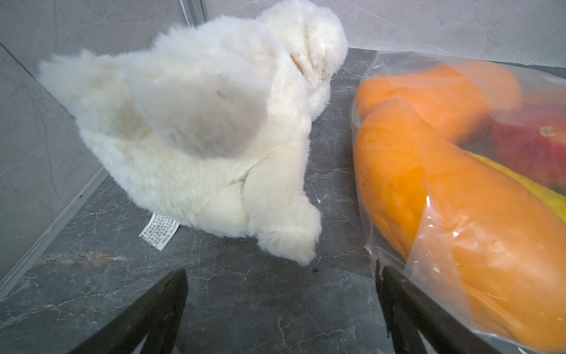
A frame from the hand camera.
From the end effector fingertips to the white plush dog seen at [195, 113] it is 7.9 cm.
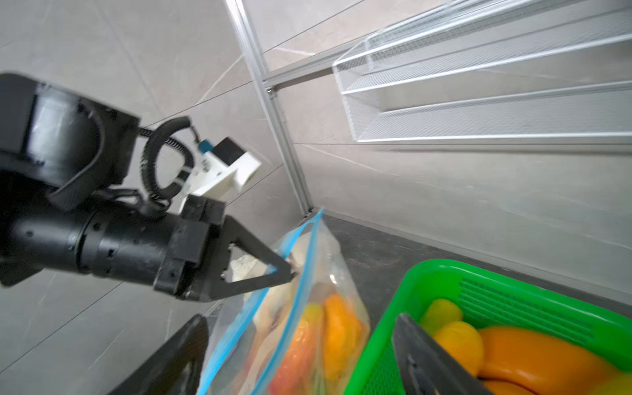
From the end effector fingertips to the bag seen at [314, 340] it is 23.6 cm.
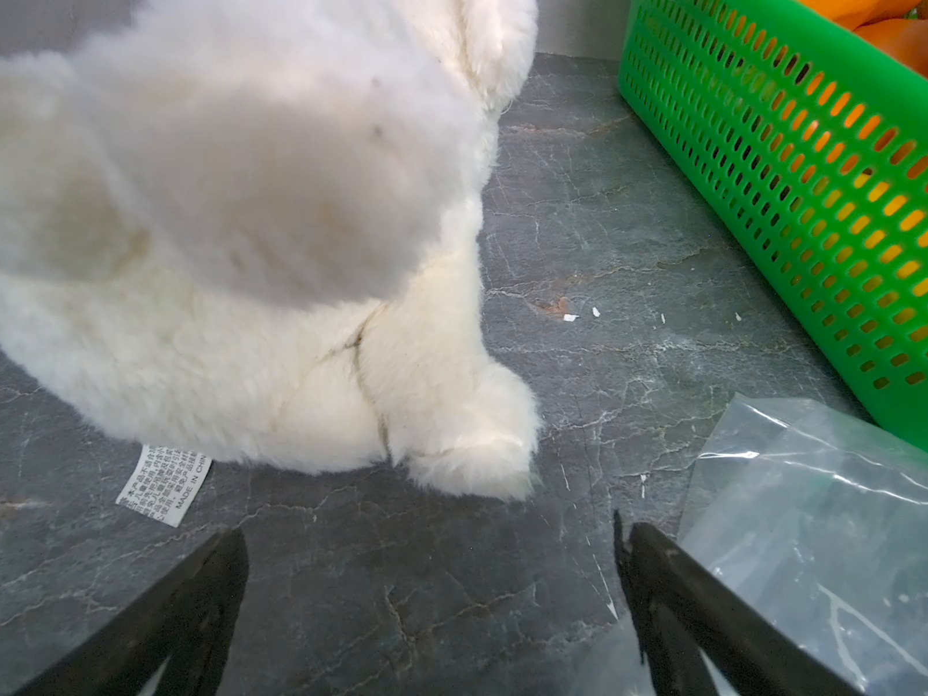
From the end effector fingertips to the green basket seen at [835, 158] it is 21.7 cm.
